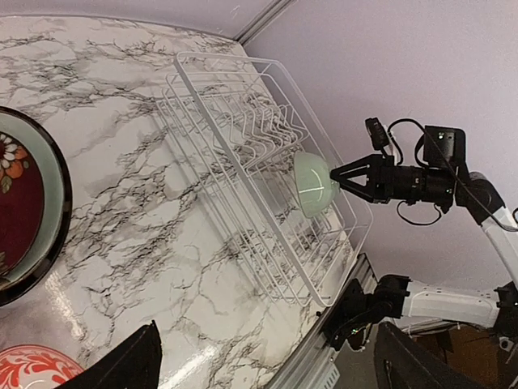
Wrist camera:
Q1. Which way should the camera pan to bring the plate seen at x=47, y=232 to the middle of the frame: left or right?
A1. left

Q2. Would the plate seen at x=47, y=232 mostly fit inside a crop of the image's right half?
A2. no

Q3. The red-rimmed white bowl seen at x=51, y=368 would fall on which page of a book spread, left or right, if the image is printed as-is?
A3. left

